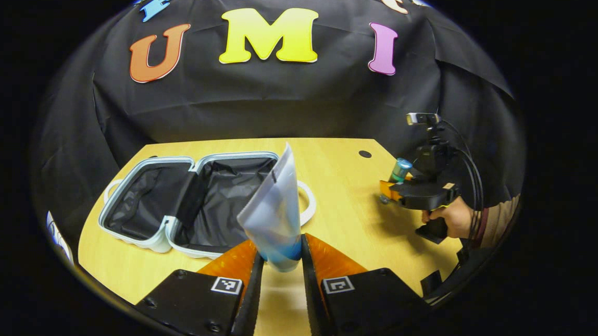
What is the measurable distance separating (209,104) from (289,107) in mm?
305

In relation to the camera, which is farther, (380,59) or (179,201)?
(380,59)

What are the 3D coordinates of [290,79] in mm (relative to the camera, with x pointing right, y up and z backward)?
(-22, 351, -502)

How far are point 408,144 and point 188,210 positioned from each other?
3.159 ft

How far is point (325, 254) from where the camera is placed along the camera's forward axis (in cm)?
10.2

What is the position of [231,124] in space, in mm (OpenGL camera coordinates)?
(-256, 191, -576)

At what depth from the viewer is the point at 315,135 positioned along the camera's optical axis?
681 mm

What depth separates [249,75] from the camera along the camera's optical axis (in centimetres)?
46.6

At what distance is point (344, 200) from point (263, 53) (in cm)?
57.9

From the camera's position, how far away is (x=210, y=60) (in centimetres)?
39.6

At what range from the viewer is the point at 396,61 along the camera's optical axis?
1.536 feet

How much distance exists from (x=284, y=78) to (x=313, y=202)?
470 millimetres

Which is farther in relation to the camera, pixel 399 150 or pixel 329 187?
pixel 399 150

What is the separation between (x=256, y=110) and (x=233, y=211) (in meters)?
0.417

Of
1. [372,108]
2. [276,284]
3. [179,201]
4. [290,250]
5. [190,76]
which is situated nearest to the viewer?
[290,250]

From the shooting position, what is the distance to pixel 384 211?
1.276ft

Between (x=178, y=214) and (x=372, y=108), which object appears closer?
(x=178, y=214)

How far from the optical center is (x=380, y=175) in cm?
51.2

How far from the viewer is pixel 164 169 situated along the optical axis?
360mm

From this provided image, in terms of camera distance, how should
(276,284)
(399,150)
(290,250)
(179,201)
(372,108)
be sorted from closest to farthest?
(290,250)
(276,284)
(179,201)
(372,108)
(399,150)

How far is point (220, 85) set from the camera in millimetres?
466

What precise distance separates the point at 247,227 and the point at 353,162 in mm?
539

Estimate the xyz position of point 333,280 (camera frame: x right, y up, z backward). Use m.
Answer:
(0.019, -0.064, -0.064)
